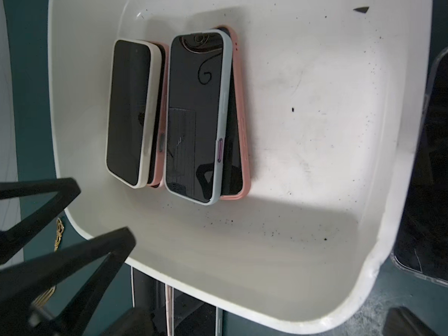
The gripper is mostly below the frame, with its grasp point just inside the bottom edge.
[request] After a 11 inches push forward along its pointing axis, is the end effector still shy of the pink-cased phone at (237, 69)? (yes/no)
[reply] no
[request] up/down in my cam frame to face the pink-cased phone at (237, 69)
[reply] up
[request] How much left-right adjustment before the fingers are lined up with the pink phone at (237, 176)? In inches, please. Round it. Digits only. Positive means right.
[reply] -1
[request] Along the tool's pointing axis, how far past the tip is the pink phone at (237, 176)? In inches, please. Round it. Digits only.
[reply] 6
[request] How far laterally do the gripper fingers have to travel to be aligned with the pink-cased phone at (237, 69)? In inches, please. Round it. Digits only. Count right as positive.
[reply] -1
